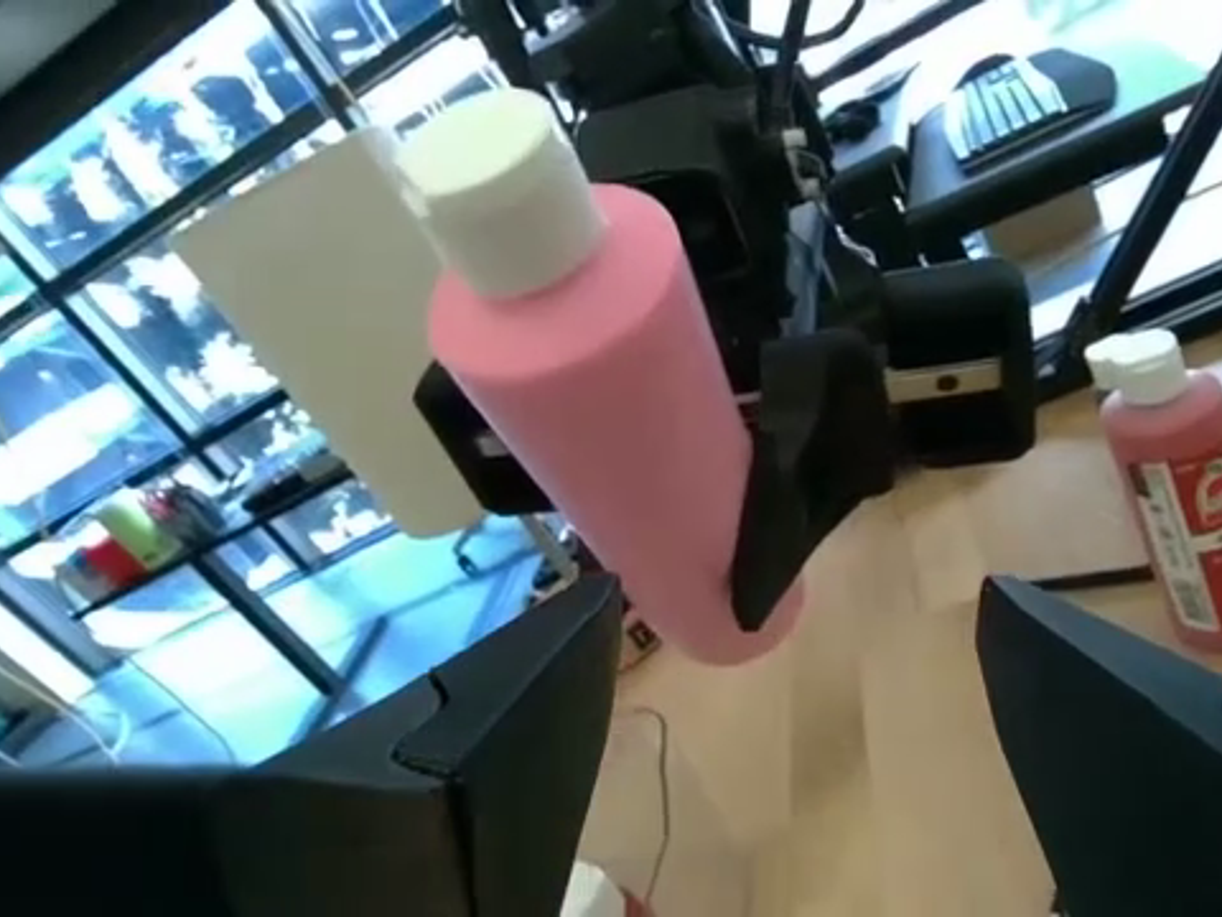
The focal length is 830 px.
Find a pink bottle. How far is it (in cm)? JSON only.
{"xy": [574, 345], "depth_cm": 13.3}
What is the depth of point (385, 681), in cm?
280.6
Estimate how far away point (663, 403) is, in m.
0.149
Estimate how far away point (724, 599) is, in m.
0.197
